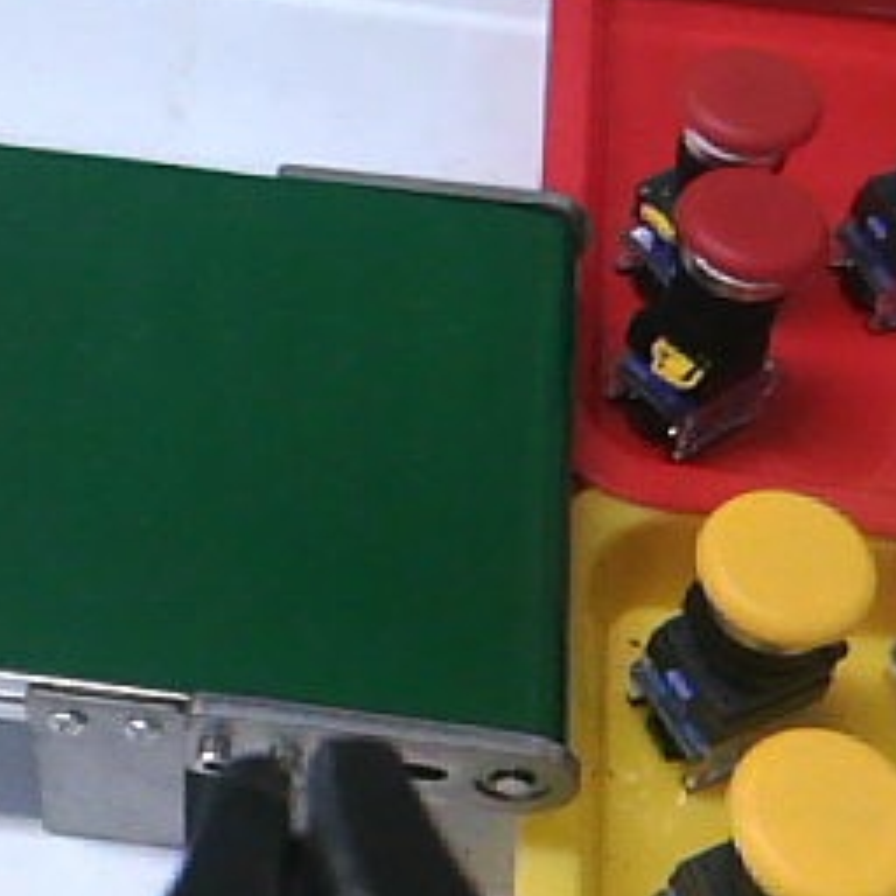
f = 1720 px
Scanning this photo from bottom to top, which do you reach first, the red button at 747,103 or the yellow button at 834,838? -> the yellow button
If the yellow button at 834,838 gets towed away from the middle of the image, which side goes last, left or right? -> left
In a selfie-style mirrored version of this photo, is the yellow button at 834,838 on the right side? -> no
